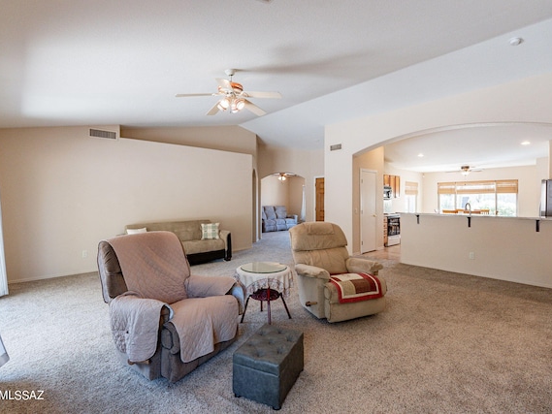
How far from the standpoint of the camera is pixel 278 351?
6.33ft

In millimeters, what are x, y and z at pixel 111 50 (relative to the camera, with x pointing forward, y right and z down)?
(2645, -1606, -1518)

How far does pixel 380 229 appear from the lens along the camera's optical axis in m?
7.40

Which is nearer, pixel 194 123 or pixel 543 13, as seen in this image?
pixel 543 13

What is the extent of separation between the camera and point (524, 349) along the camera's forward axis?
253 cm

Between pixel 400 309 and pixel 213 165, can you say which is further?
pixel 213 165

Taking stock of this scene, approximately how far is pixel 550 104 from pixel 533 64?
24.9 inches

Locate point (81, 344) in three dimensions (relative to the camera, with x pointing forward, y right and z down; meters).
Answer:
(2.62, -1.87, 1.33)

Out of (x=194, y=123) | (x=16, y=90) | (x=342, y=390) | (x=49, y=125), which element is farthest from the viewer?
(x=194, y=123)

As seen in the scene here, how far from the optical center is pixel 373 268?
3350mm

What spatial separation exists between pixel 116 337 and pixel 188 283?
2.48 feet

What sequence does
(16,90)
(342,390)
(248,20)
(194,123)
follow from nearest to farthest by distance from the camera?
(342,390), (248,20), (16,90), (194,123)

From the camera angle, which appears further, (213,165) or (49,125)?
(213,165)

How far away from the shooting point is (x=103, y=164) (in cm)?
522

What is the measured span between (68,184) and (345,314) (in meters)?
5.11

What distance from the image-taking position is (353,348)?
2.55 metres

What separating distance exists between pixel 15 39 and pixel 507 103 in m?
5.93

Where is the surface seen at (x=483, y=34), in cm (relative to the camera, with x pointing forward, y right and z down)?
(314, 231, -193)

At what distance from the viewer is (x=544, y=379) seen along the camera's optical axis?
2126 mm

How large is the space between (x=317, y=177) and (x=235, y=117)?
4.09 metres

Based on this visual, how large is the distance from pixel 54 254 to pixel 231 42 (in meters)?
4.71

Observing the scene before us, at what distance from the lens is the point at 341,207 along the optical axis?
6.46 meters

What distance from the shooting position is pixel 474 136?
6.51m
